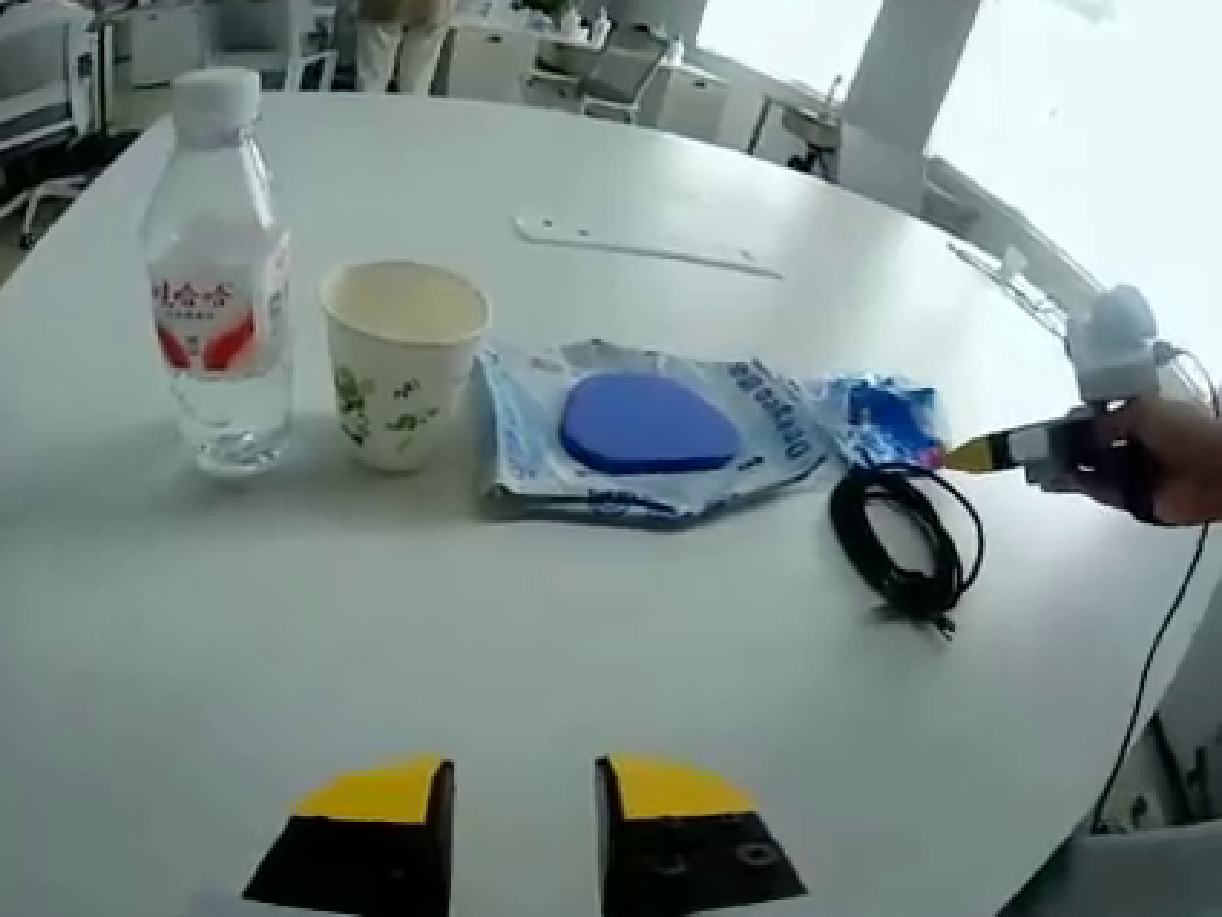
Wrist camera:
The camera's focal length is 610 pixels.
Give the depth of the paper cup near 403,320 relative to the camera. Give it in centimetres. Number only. 27.5
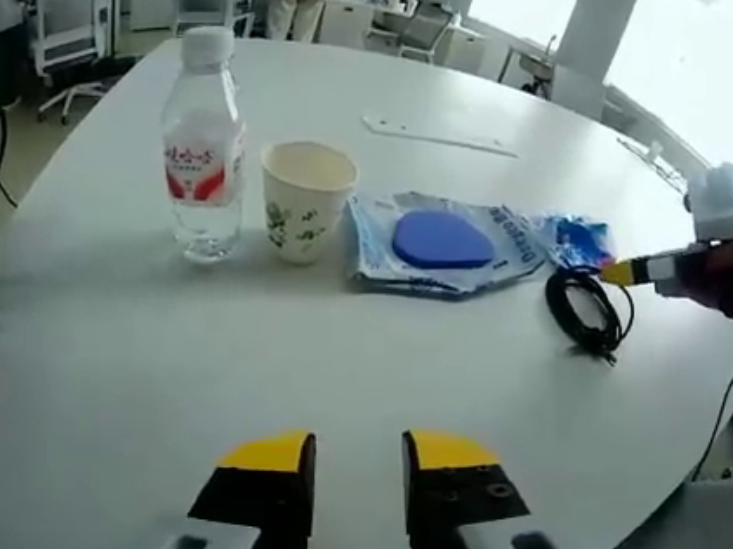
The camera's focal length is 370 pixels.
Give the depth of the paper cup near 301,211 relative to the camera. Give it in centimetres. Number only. 25.5
